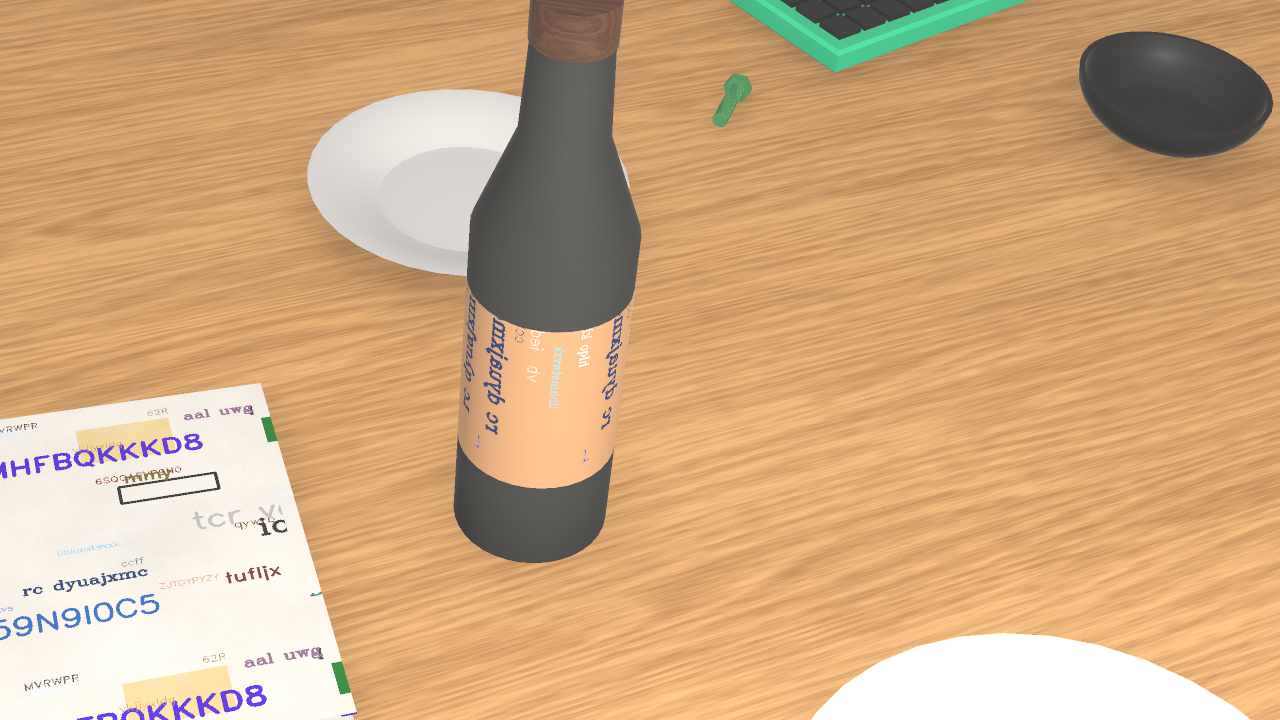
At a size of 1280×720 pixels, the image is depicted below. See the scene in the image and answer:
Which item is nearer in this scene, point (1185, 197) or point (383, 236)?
point (383, 236)

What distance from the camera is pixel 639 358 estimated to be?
33.20 inches

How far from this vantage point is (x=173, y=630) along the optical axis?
688mm

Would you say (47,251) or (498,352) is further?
(47,251)

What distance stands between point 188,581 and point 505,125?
0.33 meters

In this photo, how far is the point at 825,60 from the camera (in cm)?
104.0

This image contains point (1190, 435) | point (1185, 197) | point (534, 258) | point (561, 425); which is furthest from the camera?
point (1185, 197)

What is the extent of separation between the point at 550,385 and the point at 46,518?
19.9cm

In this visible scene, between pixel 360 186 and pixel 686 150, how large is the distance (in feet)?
0.55

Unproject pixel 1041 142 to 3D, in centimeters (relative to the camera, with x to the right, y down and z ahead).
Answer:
(20.8, -11.3, 100.9)

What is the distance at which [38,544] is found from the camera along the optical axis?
713 millimetres

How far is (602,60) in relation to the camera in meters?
0.62

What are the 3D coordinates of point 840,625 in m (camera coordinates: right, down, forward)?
(0.076, 0.101, 0.736)

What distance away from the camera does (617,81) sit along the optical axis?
39.83 inches

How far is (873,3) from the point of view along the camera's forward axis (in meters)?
1.07

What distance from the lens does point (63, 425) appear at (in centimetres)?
76.1

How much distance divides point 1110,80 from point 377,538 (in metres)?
0.51
